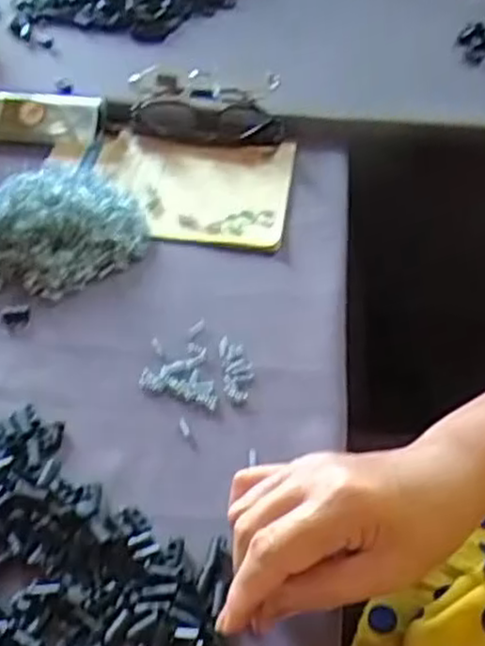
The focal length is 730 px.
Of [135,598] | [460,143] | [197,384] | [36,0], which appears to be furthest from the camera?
[36,0]

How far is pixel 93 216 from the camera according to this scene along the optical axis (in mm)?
560

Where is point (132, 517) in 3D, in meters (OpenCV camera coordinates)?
(-0.061, 0.109, 0.405)

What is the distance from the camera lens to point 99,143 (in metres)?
0.68

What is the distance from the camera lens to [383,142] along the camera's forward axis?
647 millimetres

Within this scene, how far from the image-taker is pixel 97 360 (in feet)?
1.61

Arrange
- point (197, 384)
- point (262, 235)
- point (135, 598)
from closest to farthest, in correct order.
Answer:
point (135, 598)
point (197, 384)
point (262, 235)

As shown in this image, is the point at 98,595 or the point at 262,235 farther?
the point at 262,235

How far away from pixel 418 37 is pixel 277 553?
0.71 m

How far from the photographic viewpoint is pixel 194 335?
1.663ft

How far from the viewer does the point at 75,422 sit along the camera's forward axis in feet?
1.49

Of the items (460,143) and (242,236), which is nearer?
(242,236)

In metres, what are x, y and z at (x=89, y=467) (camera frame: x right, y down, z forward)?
(-0.091, 0.086, 0.429)

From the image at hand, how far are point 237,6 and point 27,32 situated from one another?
233 mm

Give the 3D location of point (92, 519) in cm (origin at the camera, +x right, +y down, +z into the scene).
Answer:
(-8.3, 10.9, 39.9)

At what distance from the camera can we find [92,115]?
653 millimetres

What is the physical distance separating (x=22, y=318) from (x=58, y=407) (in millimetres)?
87

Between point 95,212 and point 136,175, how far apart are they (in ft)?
0.23

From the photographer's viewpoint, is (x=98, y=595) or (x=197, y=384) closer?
(x=98, y=595)

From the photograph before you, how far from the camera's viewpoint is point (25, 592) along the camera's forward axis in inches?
14.66

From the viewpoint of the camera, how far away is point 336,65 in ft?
2.73

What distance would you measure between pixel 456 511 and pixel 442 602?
0.10 m

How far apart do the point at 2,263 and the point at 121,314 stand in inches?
3.89
